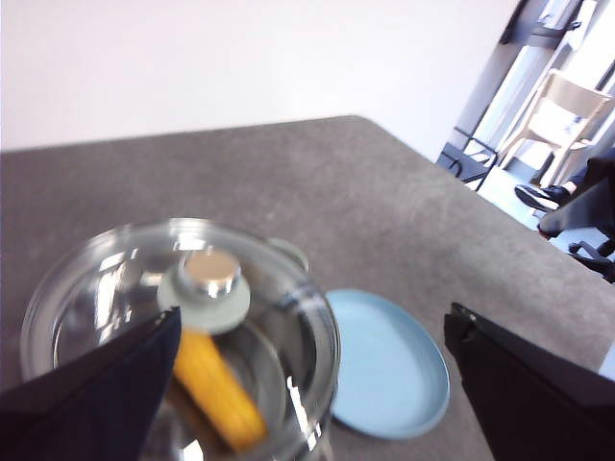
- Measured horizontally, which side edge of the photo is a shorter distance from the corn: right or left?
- Left
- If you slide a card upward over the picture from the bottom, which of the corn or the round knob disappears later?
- The round knob
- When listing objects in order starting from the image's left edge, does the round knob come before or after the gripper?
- Before
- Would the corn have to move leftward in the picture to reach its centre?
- No
